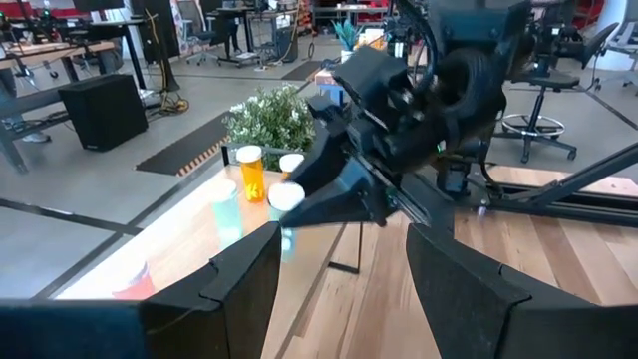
Prompt: Calculate the distance from the orange bottle at (250, 173) to the spot at pixel (110, 263). Use m.
Response: 0.16

Prompt: Estimate depth: the orange bottle at (250, 173). Use m.
Response: 0.36

Prompt: How far does the camera sit from the spot at pixel (110, 263) (m)?
Response: 0.30

Prompt: Would the spot at pixel (262, 110) be more than 0.3 meters from the camera in this shot? Yes or no?
Response: yes

Prompt: I want the one farther from the camera, the spot at pixel (132, 43) or the spot at pixel (67, 34).
Response: spot at pixel (132, 43)

Prompt: Say the depth of the spot at pixel (31, 43). Use m.
Response: 2.67

Prompt: Given 10 meters, is the spot at pixel (217, 26) nearer the camera than that? Yes or no?
Response: yes

Prompt: Is the separation between the spot at pixel (469, 219) and the camera under 1 meter? Yes or no?
Response: yes

